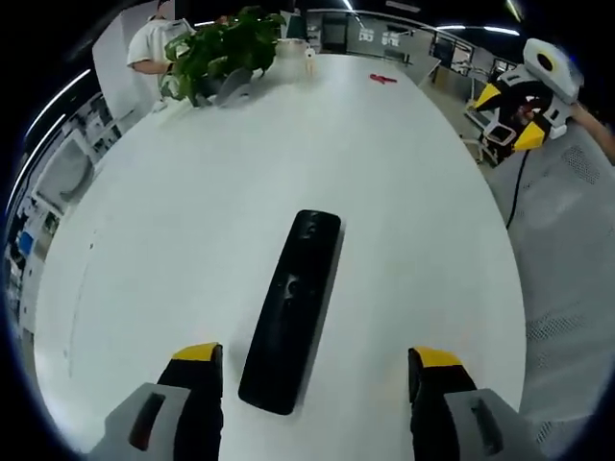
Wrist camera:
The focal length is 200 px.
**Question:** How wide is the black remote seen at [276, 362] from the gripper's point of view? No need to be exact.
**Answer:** 4 cm

